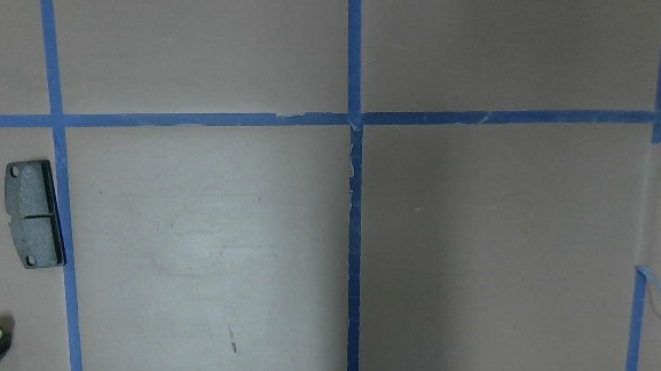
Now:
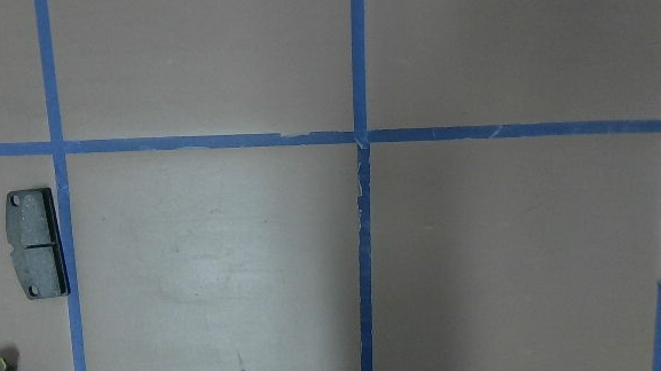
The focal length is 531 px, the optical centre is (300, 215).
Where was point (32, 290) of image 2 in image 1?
[29, 259]
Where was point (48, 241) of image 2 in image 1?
[46, 212]
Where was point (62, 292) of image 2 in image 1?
[58, 262]
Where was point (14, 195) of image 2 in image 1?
[13, 166]
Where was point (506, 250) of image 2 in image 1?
[491, 233]
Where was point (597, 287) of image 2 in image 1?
[577, 272]
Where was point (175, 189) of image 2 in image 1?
[172, 165]
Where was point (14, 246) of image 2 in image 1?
[12, 216]
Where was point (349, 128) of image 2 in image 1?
[343, 110]
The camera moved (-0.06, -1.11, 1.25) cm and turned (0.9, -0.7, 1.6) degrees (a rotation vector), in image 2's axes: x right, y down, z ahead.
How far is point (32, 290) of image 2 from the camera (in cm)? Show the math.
Match in image 1: (29, 259)
Lens distortion: small
Without the rotation = (29, 259) rotated by (-0.9, 0.7, -1.6) degrees = (38, 275)
Parallax in y = 275 - 290 = -15 px
Pixels from centre = 275 - 215 = 60 px
Depth = (focal length * move down - pixels from centre * move ahead) / parallax = (531 * (-1.11) - 60 * 1.25) / (-15) = (-589.41 - 75) / (-15) = -664.41 / (-15) = 44.3 cm
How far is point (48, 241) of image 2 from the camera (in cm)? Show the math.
Match in image 1: (46, 212)
Lens distortion: small
Without the rotation = (46, 212) rotated by (-0.9, 0.7, -1.6) degrees = (54, 227)
Parallax in y = 227 - 241 = -14 px
Pixels from centre = 227 - 215 = 12 px
Depth = (focal length * move down - pixels from centre * move ahead) / parallax = (531 * (-1.11) - 12 * 1.25) / (-14) = (-589.41 - 15) / (-14) = -604.41 / (-14) = 43.2 cm
